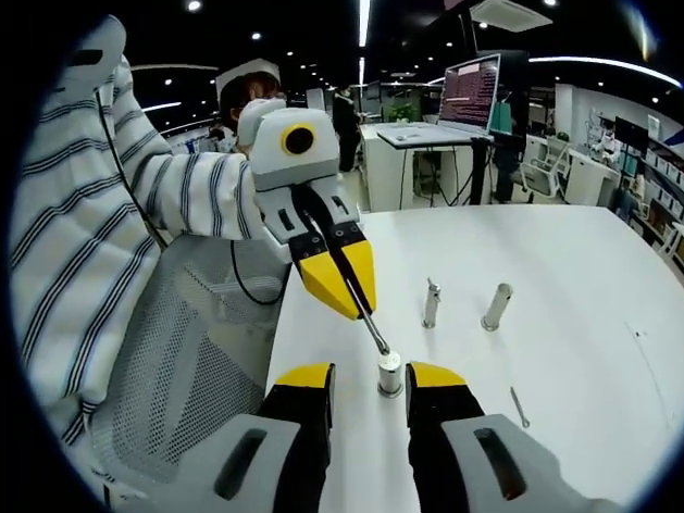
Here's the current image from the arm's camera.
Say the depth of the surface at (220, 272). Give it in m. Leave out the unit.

0.310

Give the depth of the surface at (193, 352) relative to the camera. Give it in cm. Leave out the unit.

21.1

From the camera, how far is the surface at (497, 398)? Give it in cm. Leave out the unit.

16.4

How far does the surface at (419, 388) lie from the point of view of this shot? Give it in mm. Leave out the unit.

78

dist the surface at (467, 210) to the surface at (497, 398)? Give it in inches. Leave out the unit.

17.6

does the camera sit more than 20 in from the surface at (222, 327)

No

